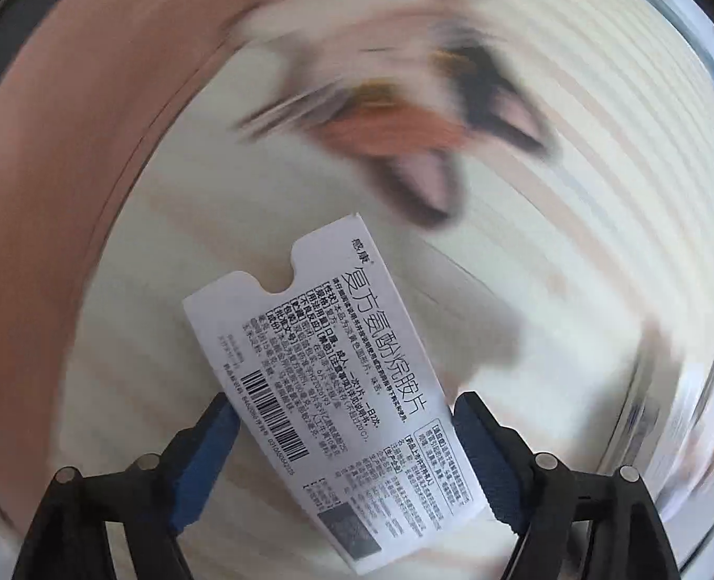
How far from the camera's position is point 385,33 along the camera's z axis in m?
0.154

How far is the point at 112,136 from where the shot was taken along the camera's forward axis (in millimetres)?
112

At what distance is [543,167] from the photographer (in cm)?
16.8

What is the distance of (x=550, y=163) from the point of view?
0.555 feet

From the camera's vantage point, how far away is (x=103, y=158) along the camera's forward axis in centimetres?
11.3

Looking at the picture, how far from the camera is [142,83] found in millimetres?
113

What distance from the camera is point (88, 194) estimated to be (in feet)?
0.374

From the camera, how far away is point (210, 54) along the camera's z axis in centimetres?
12.9
